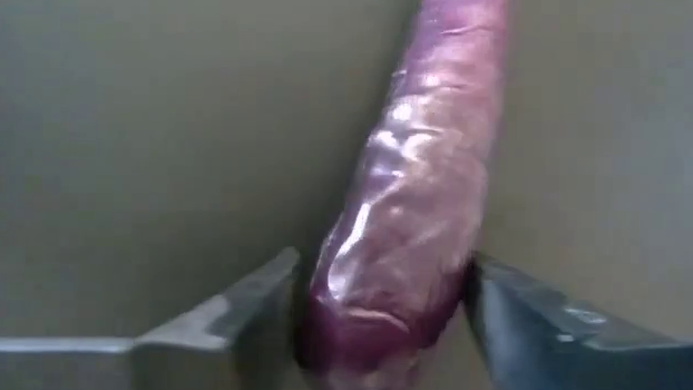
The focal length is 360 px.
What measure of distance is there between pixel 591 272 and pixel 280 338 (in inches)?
4.85

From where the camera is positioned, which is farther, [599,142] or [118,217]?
[599,142]

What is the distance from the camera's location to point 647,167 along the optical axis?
0.473 feet

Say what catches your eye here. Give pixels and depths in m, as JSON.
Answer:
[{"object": "eggplant", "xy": [418, 187], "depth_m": 0.089}]

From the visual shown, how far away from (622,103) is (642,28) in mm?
32

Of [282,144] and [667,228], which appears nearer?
[282,144]

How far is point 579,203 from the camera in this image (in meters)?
0.138

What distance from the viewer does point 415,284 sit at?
3.33 inches

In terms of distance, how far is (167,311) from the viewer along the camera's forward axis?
11.1 centimetres

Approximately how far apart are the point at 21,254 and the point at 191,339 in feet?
0.283

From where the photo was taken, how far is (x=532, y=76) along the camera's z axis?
13.6 cm

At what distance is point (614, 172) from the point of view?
14.1 cm

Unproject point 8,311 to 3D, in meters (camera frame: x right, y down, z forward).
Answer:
(-0.099, 0.034, 0.104)

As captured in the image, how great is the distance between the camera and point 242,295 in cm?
7.4

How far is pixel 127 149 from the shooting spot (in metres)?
0.112

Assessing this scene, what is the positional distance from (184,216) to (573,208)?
14.1 cm

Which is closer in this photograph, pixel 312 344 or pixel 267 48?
pixel 312 344

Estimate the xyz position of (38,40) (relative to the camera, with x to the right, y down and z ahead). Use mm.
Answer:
(-93, -46, 109)
